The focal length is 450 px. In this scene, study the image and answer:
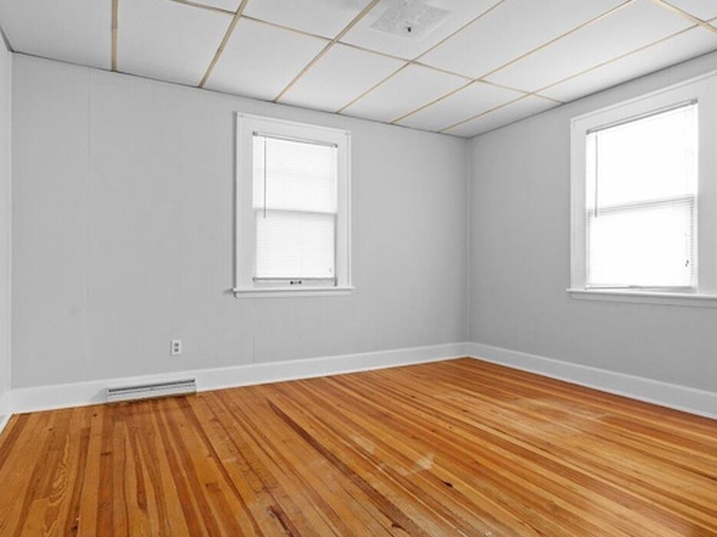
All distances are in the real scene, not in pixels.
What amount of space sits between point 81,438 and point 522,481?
260 centimetres

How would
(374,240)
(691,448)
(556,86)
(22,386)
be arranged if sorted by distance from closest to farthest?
(691,448) → (22,386) → (556,86) → (374,240)

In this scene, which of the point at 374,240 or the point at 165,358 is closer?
the point at 165,358

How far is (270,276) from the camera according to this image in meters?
4.34

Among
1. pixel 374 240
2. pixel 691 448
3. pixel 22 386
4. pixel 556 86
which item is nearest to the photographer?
pixel 691 448

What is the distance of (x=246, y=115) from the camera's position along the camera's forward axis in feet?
13.9

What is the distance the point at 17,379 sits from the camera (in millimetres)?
3333

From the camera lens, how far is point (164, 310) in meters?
3.86

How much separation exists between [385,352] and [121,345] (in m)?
2.59

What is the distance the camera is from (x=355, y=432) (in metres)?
2.90

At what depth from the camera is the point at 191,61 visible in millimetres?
3512

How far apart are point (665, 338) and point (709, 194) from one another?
113cm

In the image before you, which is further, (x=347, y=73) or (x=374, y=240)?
(x=374, y=240)

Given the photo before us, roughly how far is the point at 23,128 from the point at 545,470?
4.19 metres

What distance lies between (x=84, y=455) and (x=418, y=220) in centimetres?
389

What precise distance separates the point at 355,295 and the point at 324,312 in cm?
41

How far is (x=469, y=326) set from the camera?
18.2 ft

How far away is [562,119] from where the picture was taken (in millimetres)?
4427

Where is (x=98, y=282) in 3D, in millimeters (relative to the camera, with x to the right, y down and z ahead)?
(-2077, 112, 3619)

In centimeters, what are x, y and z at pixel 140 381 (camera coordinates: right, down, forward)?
(-180, 93, 372)

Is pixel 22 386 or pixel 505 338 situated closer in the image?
pixel 22 386

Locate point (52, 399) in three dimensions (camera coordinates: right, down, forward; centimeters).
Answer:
(-232, 100, 342)

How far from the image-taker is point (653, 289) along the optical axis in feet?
12.1
